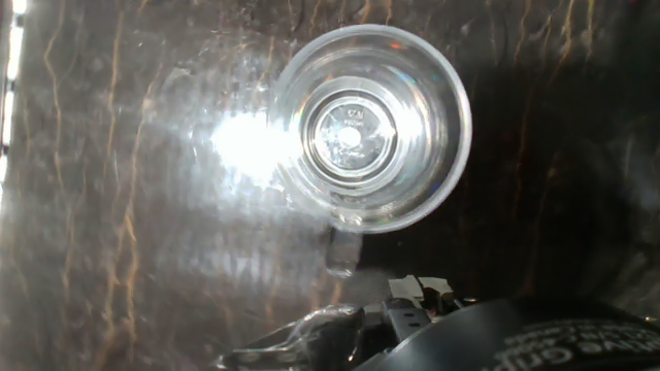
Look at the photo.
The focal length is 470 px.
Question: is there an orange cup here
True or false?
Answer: False

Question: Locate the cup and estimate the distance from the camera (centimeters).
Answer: <367, 130>, 33.3 cm

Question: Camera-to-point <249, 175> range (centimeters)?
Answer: 33.6

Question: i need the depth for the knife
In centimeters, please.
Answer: Not in this picture

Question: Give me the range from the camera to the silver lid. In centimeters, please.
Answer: Not in frame

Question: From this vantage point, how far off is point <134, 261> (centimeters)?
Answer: 33.7

